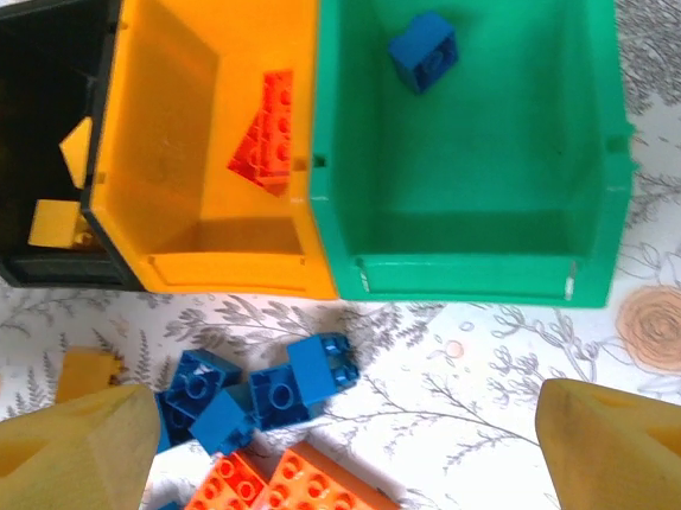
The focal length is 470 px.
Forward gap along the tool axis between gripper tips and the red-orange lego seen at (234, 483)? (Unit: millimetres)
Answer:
98
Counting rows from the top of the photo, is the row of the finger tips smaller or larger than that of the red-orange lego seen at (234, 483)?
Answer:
smaller
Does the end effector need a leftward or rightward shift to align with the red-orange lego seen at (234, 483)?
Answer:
left
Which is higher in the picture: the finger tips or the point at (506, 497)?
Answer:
the finger tips
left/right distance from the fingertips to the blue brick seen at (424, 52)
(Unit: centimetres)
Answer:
right: 4.3
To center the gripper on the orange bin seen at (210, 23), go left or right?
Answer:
left
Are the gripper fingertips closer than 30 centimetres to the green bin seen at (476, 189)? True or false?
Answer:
true
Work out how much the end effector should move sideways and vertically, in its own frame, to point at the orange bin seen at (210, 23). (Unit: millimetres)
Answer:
left: 81 and up: 66
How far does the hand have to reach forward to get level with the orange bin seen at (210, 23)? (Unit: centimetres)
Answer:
24.5
